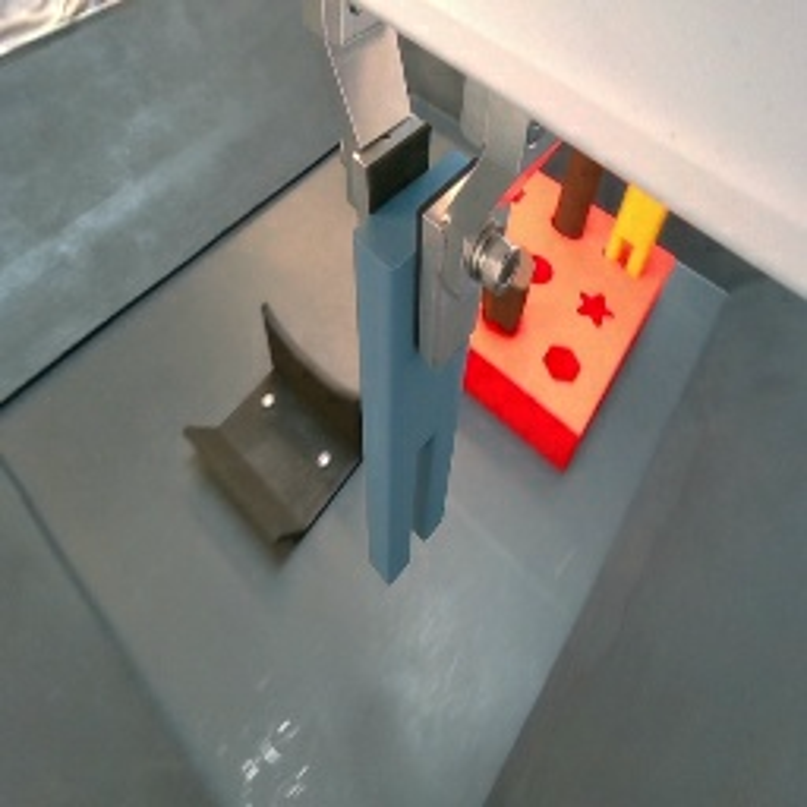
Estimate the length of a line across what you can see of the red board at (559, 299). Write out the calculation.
Actual span ~ 22.8 cm
Opposite edges: (498, 413), (604, 216)
Apparent span = sqrt((604 - 498)**2 + (413 - 216)**2) = 224 px
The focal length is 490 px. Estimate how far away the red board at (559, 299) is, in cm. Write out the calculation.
Distance from the camera = focal length * actual span / apparent span = 490 * 22.8 / 224 = 49.9 cm
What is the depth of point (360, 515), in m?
0.439
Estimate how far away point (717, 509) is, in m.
0.380
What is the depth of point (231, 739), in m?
0.355
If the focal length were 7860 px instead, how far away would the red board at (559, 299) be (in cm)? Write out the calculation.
Distance from the camera = focal length * actual span / apparent span = 7860 * 22.8 / 224 = 800.0 cm
